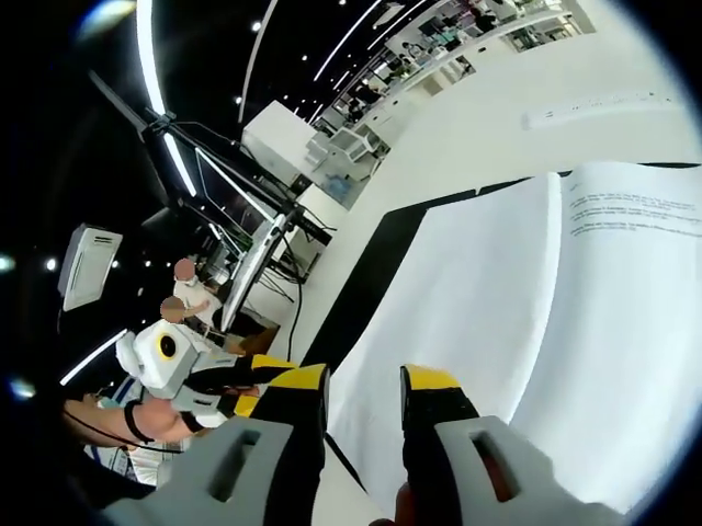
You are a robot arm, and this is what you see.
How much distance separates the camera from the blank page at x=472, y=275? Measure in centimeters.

18.0 cm.

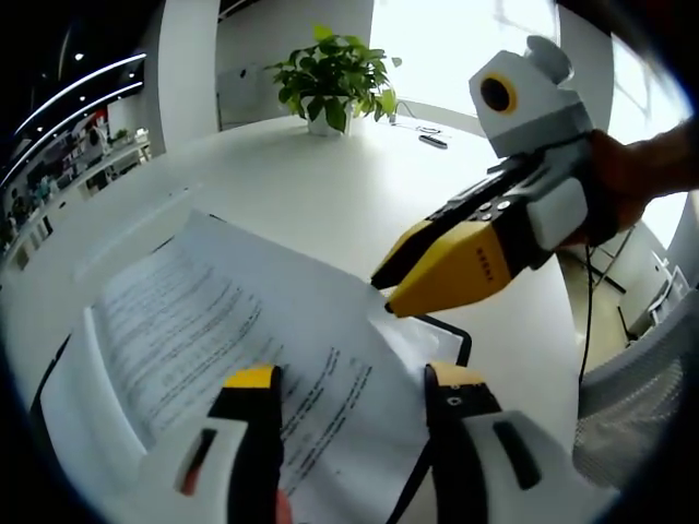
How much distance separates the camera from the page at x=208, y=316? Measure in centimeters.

14.0 cm.

